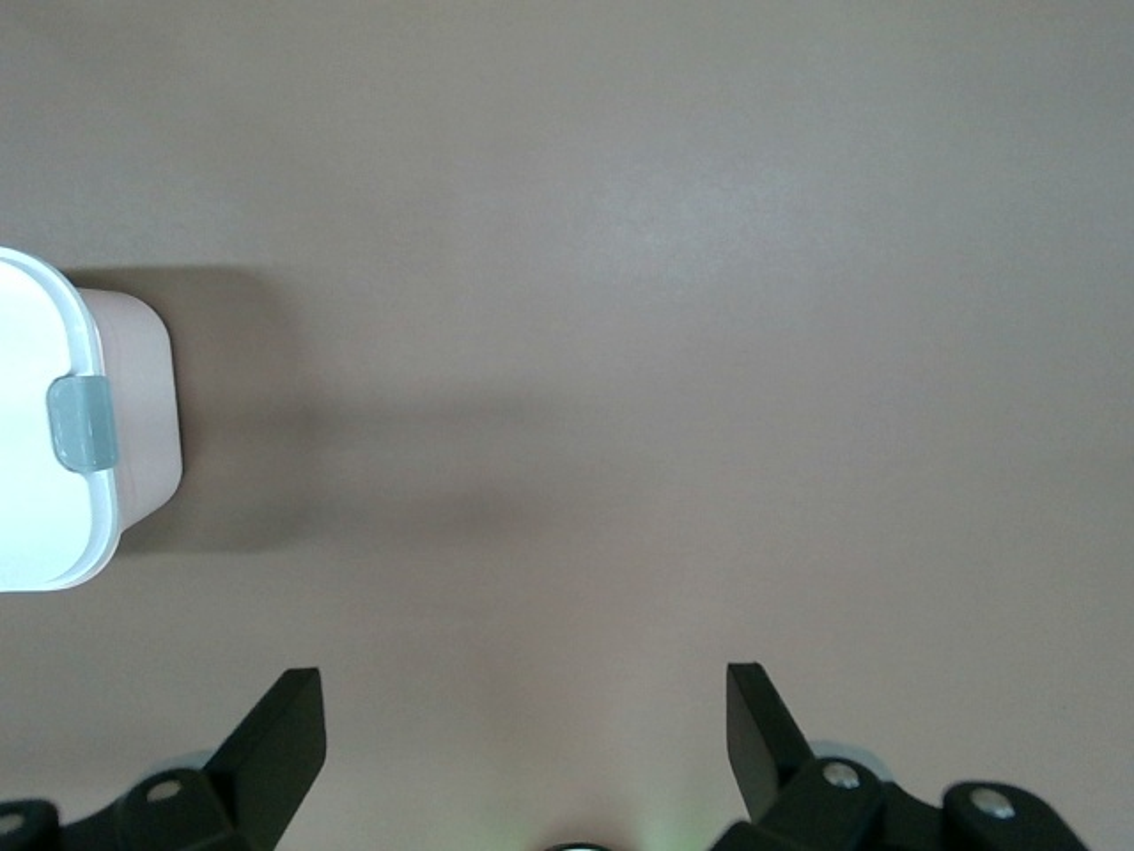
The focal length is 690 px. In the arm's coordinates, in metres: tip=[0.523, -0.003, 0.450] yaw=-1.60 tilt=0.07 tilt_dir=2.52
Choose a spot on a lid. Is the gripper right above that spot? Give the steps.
Lid: pixel (57, 415)
Going straight down, the gripper lands at: (574, 407)
Offset right in the image ~ -0.339 m
Offset up in the image ~ 0.022 m
Image right, in the arm's axes = (cos(yaw), sin(yaw)) = (cos(-1.60), sin(-1.60)) = (-0.029, -1.000)
Image up, in the arm's axes = (-sin(yaw), cos(yaw)) = (1.000, -0.029)
Move = offset right * image right + offset up * image up = -0.339 * (-0.029, -1.000) + 0.022 * (1.000, -0.029) = (0.032, 0.338) m
New position = tip + move = (0.523, -0.003) + (0.032, 0.338) = (0.555, 0.335) m
Distance to move = sqrt(0.032**2 + 0.338**2) = 0.340 m
Lined up (within 0.02 m)? 0.340 >= 0.02, so no
